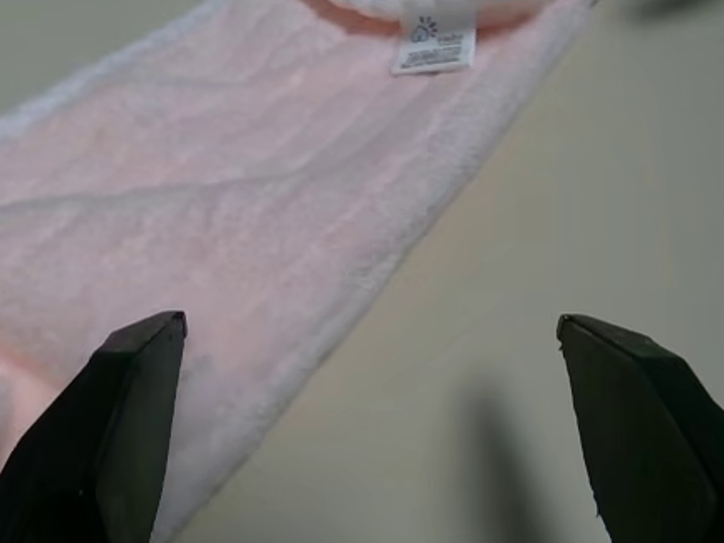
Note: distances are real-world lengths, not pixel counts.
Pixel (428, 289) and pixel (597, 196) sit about 7.0 centimetres from each other.
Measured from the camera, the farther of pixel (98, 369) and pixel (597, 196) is pixel (597, 196).
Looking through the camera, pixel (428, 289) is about 18.0 centimetres away.
